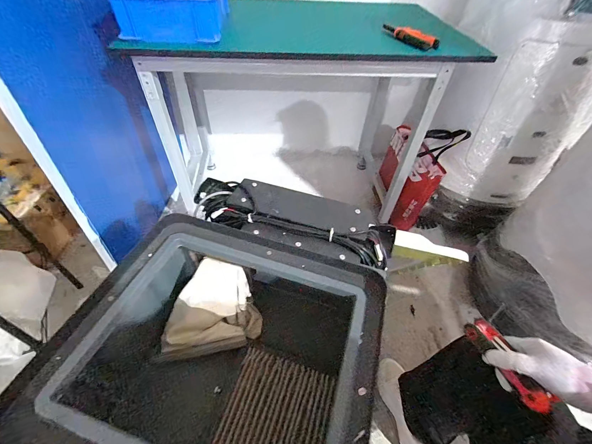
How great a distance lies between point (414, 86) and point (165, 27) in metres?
1.216

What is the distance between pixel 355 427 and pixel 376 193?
1199 mm

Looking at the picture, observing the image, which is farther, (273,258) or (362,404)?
(273,258)

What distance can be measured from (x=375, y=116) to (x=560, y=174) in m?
0.826

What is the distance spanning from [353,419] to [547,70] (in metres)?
1.150

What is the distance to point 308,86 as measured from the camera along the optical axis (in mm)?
1471

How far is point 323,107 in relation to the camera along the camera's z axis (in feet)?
5.039

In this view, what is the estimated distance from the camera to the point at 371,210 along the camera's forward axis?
4.699ft

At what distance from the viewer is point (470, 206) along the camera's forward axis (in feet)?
3.960

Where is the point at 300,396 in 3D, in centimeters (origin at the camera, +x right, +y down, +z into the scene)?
(0.8, 29.8, 48.3)

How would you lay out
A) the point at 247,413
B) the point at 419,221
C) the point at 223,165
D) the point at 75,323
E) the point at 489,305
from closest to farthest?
the point at 75,323 < the point at 247,413 < the point at 489,305 < the point at 419,221 < the point at 223,165

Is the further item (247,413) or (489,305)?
(489,305)

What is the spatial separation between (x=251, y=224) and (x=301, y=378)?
287 mm

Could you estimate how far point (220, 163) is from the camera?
1.620m

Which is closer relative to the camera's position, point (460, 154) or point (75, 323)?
point (75, 323)

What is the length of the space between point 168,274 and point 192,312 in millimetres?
104

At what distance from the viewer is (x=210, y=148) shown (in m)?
1.583

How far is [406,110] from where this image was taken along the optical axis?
160.9cm

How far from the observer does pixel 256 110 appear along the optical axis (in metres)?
1.552

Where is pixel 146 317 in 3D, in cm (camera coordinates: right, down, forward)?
(-27.9, 17.8, 53.0)

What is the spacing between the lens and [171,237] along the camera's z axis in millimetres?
484

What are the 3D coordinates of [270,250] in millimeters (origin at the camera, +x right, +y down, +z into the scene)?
(-43, 49, 484)

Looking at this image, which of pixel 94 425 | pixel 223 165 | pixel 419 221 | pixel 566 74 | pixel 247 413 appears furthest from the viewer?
pixel 223 165
